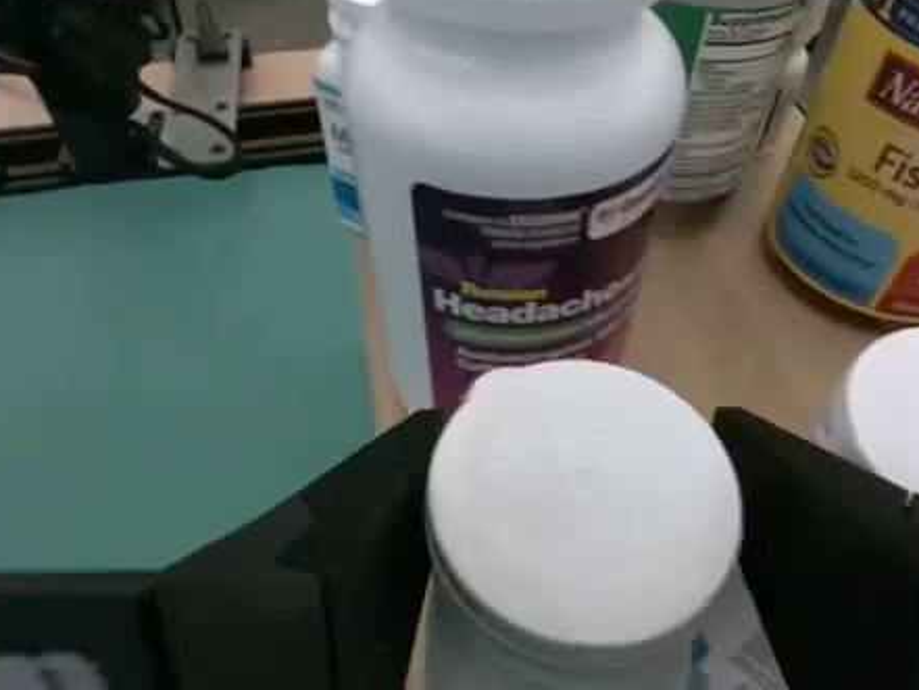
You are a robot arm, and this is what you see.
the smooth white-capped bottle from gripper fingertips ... 25 millimetres
